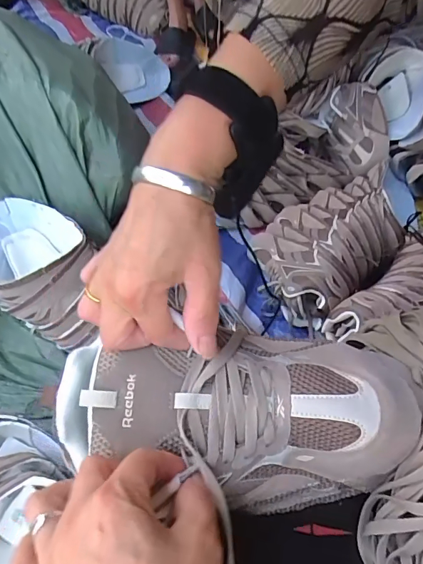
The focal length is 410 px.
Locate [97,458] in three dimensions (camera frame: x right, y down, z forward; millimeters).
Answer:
(-67, 104, 241)

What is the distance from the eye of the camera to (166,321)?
0.265 meters

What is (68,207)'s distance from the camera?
32.64 inches

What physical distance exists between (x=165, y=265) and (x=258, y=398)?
0.111 m

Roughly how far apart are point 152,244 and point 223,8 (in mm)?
992

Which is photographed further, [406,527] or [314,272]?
[314,272]

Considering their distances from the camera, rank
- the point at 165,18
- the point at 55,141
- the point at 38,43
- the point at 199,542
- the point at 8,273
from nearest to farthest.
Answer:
the point at 199,542
the point at 8,273
the point at 55,141
the point at 38,43
the point at 165,18

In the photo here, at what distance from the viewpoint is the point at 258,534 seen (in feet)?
1.070

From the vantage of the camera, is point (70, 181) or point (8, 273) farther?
point (70, 181)

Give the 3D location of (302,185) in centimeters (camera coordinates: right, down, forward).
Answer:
(22.8, -24.1, 103.5)

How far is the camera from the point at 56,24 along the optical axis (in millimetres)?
1732

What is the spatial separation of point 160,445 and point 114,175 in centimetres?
67.4

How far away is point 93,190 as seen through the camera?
82.7 cm

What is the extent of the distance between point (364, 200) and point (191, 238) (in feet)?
2.410

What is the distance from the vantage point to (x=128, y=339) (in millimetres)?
277

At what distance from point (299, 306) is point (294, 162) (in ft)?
1.279

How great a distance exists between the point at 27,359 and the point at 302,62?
77.0 cm

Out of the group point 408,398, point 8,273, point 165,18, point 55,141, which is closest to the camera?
point 408,398

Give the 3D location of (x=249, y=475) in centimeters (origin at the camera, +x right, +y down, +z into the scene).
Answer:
(2.6, 13.4, 28.1)

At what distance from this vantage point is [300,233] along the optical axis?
33.99 inches

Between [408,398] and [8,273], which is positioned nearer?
[408,398]

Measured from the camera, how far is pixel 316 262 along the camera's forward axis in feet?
2.586

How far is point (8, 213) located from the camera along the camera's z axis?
80.1cm
